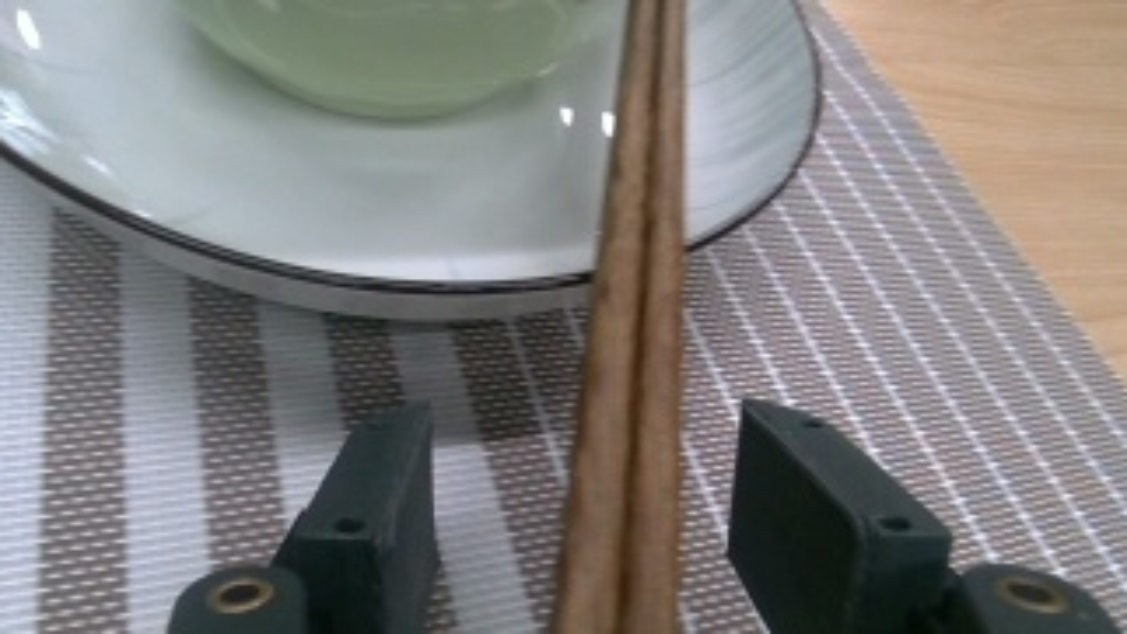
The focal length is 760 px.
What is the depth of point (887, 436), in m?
0.151
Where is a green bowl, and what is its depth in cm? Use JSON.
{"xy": [379, 54], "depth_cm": 13.0}
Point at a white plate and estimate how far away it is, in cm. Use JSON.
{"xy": [344, 229], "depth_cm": 14.1}
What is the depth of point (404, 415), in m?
0.096
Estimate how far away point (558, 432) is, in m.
0.136
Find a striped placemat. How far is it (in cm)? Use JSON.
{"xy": [29, 527], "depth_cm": 10.9}
